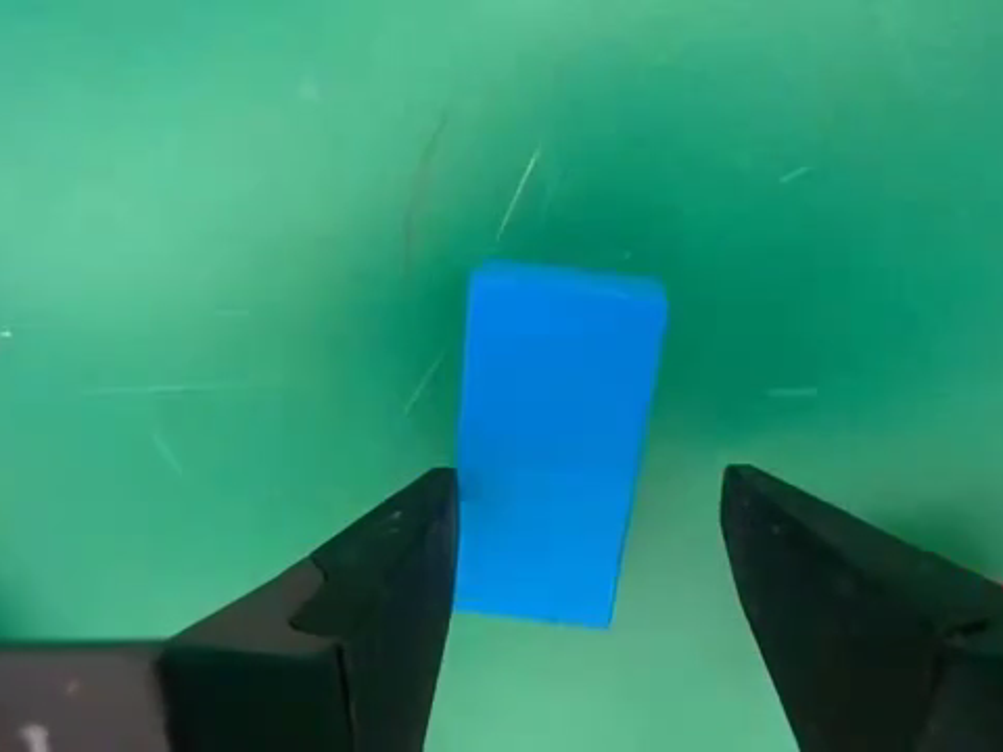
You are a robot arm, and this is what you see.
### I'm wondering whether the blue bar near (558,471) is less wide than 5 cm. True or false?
true

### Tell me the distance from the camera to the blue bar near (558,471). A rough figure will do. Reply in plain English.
The blue bar near (558,471) sits about 10 cm away.

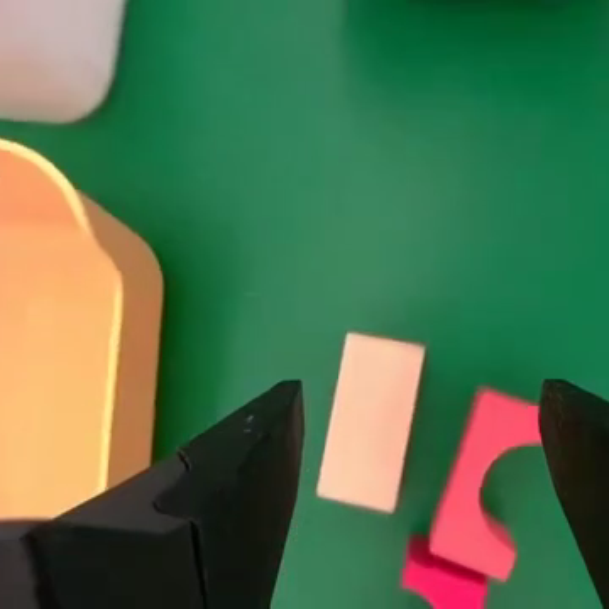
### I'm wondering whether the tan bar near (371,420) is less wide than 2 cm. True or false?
false

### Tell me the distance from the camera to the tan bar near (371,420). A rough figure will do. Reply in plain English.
The tan bar near (371,420) sits about 21 cm away.

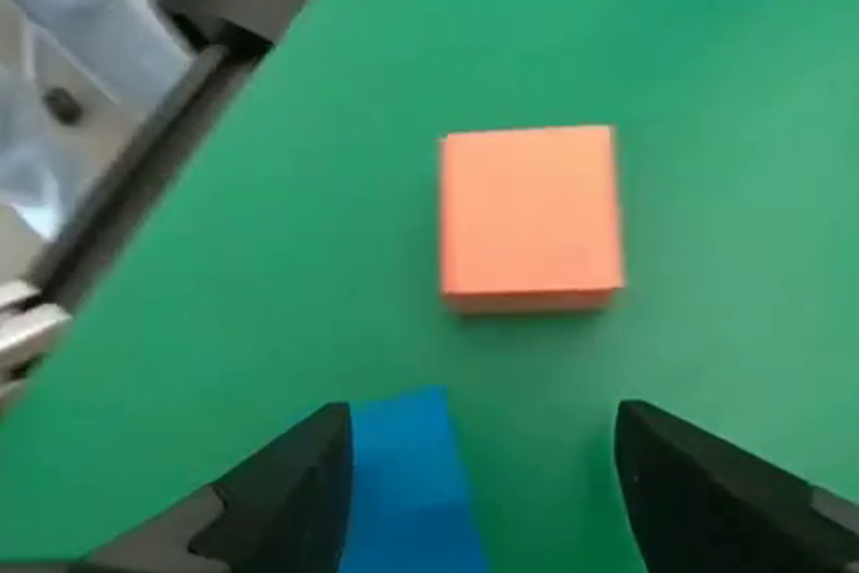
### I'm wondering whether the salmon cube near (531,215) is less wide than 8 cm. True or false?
true

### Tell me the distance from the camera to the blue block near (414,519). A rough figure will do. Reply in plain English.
The blue block near (414,519) sits about 12 cm away.

